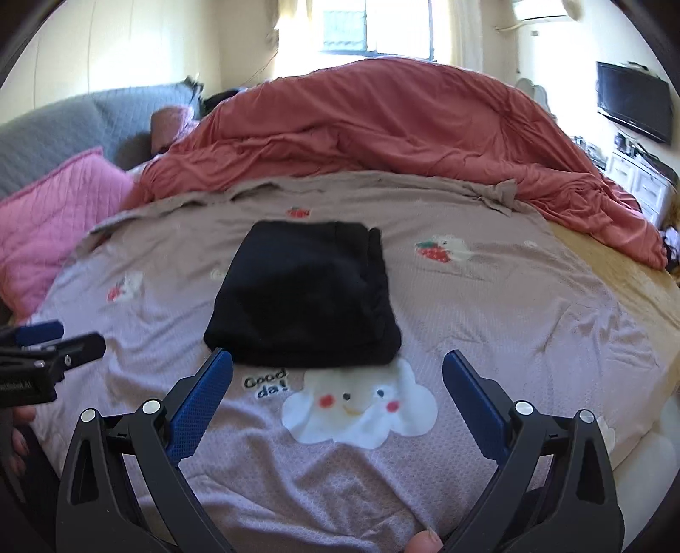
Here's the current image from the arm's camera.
> How far is the spot at pixel column 466, row 237 from where the picture was taken, in millimetres?
436
> Estimate the camera's range to the spot at pixel column 297, row 204. Report lengths in millimetres.
576
> Report the point-to-point distance between the spot at pixel column 297, row 204 and the spot at pixel column 549, row 291. Report lengths in millimetres.
537
> Depth ordering question: the spot at pixel column 549, row 291 in front of the spot at pixel column 326, row 394 relative to the camera? Answer yes or no.
no
> What's the additional depth of the spot at pixel column 484, row 192 compared with the spot at pixel column 406, row 281, in millimetres?
229
> What's the depth to the spot at pixel column 333, row 463, in millimetres?
168
> Estimate the real-world distance between the spot at pixel column 466, row 237 and the spot at pixel column 333, row 463. Report lengths in millimetres.
424
> what is distance between the spot at pixel column 326, row 394 and the spot at pixel column 406, row 281
Report lengths in millimetres.
196
